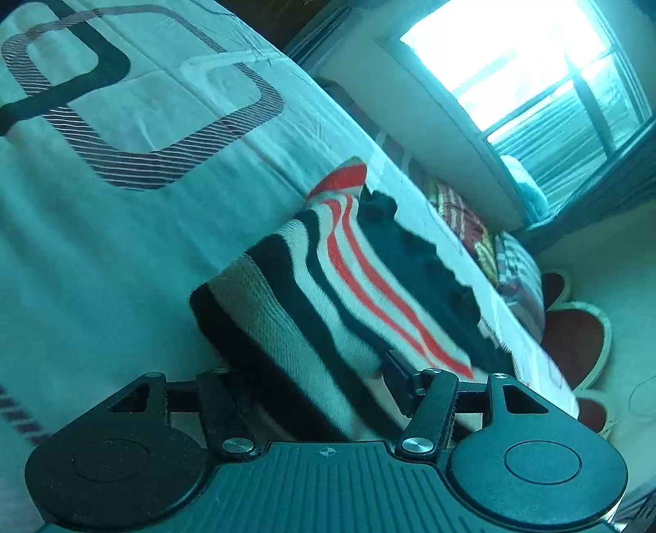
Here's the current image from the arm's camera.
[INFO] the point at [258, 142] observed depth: 243 mm
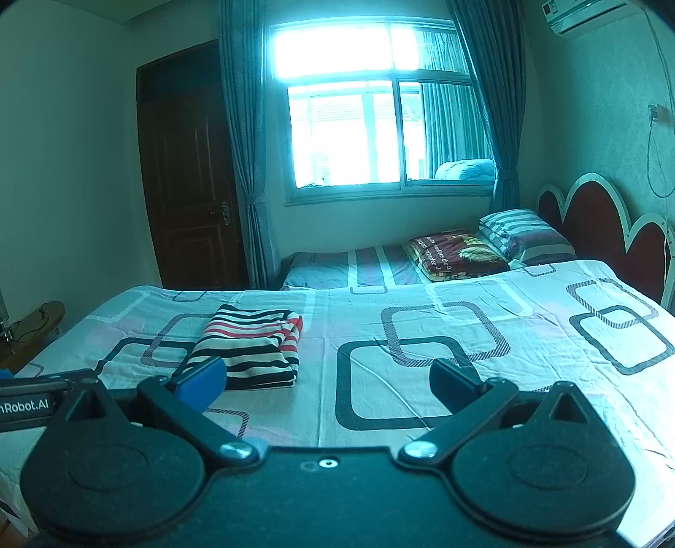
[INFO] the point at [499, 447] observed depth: 54 mm
